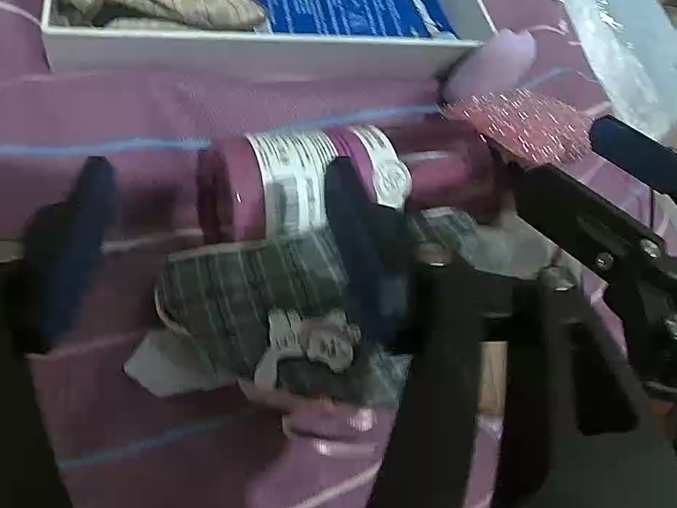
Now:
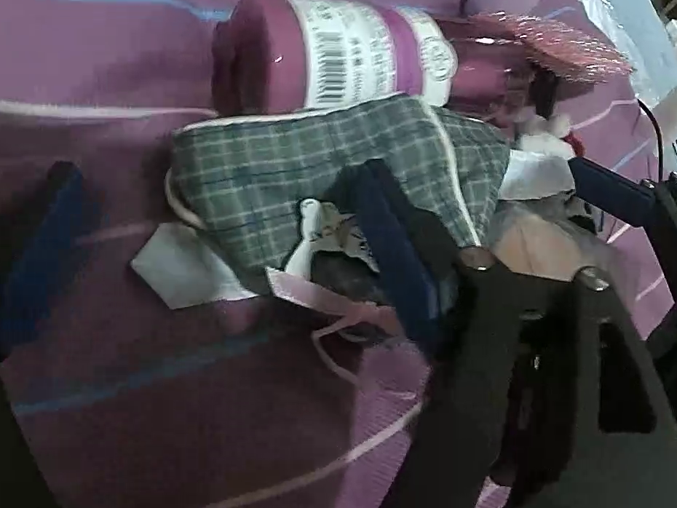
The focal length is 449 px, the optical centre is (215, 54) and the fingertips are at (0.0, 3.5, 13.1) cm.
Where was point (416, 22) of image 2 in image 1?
[374, 146]
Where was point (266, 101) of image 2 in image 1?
[234, 232]
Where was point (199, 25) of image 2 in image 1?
[182, 157]
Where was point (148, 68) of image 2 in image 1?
[137, 203]
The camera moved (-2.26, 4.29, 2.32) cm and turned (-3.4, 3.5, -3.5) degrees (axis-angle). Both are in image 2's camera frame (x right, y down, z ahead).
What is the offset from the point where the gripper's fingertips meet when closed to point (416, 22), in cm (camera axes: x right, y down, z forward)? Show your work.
Match in image 1: (374, 146)
Lens distortion: too large to triangulate
Estimated depth: about 15.0 cm
Right of the camera: about 7.2 cm
Down from the camera: about -1.1 cm
From the fingertips = (right, down, depth) - fingertips = (7.2, -1.1, 15.0) - (0.0, 3.5, 13.1) = (7.2, -4.6, 1.9) cm
Would the fingertips close on that exact spot? no
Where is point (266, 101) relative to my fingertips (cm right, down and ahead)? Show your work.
Match in image 1: (234, 232)
Lens distortion: too large to triangulate
Estimated depth: about 13.1 cm
Right of the camera = (x - centre x) * depth / focal length = (266 - 215) * 13.1 / 449 = 1.5 cm
Down from the camera = (y - centre y) * depth / focal length = (101 - 54) * 13.1 / 449 = 1.4 cm
From the fingertips = (right, down, depth) - fingertips = (1.5, 1.4, 13.1) - (0.0, 3.5, 13.1) = (1.5, -2.1, 0.0) cm
Would the fingertips close on that exact spot? no
